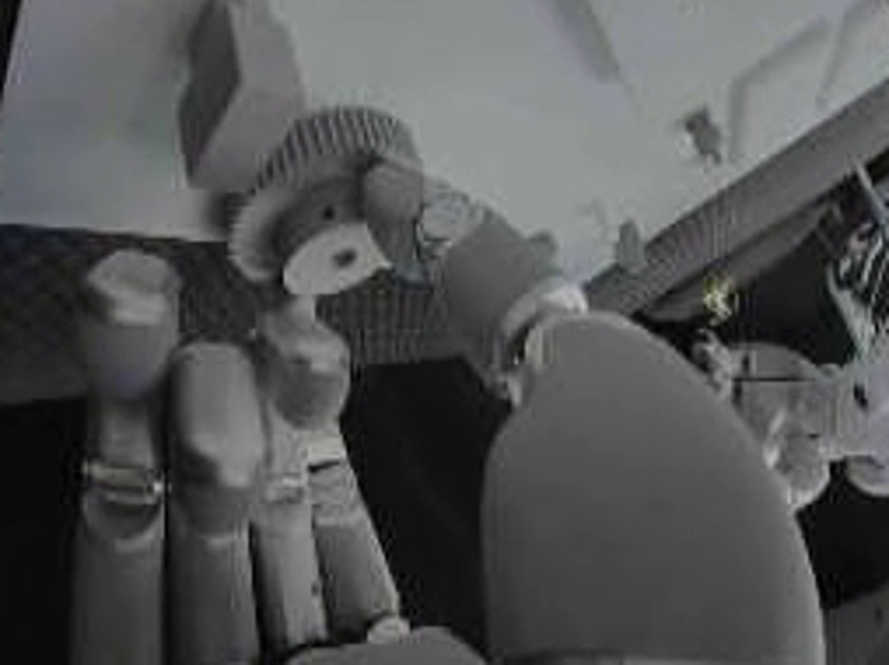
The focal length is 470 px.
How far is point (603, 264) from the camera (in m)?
0.367
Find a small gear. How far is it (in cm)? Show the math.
Location: (334, 145)
Edges: (229, 248), (386, 114)
Size in pixels = sqrt((386 - 229)**2 + (248 - 114)**2) = 206 px
Real size ~ 5.2 cm
Distance = focal length * real size / size in pixels = 470 * 5.2 / 206 = 11.9 cm
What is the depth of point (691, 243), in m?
0.446
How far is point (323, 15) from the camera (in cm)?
8.5
